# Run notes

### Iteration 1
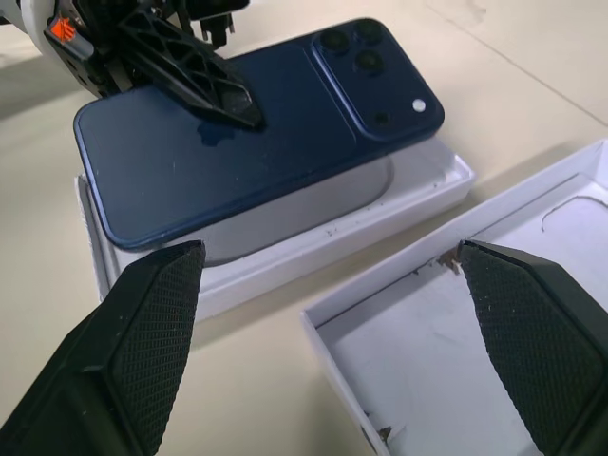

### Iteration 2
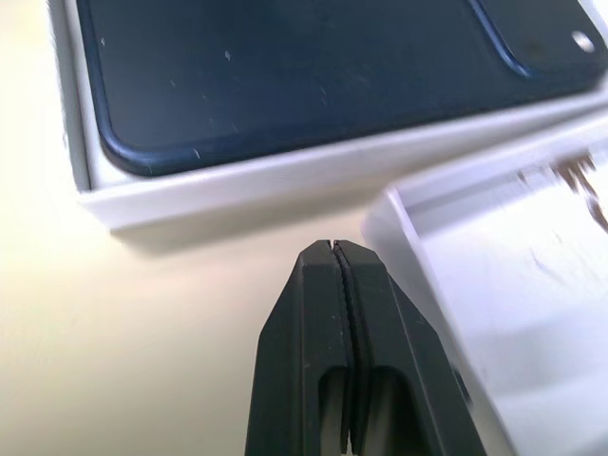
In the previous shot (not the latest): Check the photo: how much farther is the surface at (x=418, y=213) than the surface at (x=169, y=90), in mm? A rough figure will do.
Close to 32 mm.
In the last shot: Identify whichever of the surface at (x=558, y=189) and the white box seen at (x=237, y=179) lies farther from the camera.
The surface at (x=558, y=189) is the farther one.
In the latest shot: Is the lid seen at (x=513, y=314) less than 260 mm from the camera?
yes
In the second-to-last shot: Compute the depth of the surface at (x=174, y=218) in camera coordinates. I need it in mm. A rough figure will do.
Depth: 155 mm.
